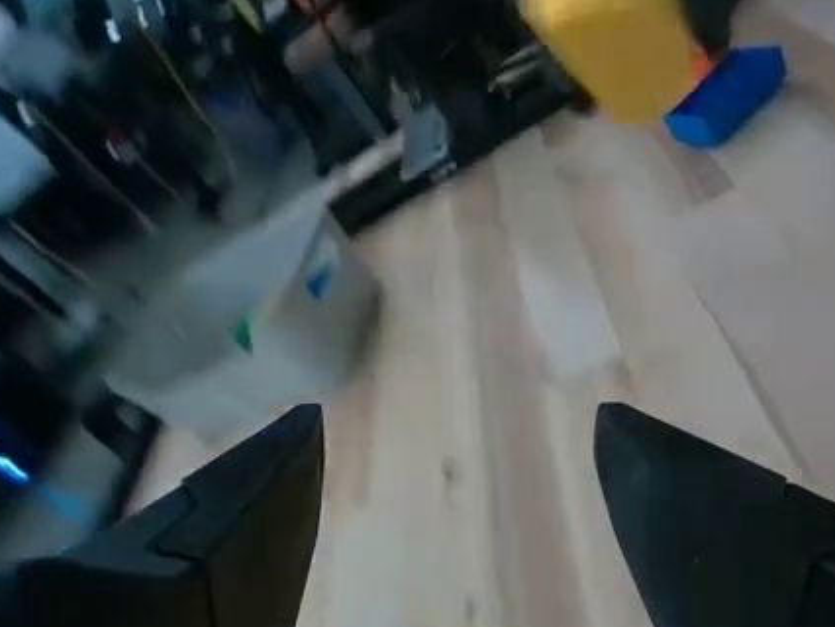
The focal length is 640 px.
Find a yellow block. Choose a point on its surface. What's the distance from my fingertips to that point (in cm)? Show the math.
Where the fingertips would meet: at (459, 435), depth ≈ 11.0 cm
Yellow block: at (600, 12), depth ≈ 11.5 cm
Ahead = object depth - fingertip depth = 11.5 - 11.0 = 0.5 cm
Right of the fingertips ≈ 2.6 cm
Down from the fingertips ≈ -7.6 cm
Total distance = sqrt(ahead^2 + right^2 + down^2) = sqrt(0.5^2 + 2.6^2 + (-7.6)^2) = 8.0 cm
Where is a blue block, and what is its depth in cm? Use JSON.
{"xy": [743, 81], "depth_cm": 36.5}
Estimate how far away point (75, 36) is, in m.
3.67
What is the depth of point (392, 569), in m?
0.30
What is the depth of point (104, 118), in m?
3.85
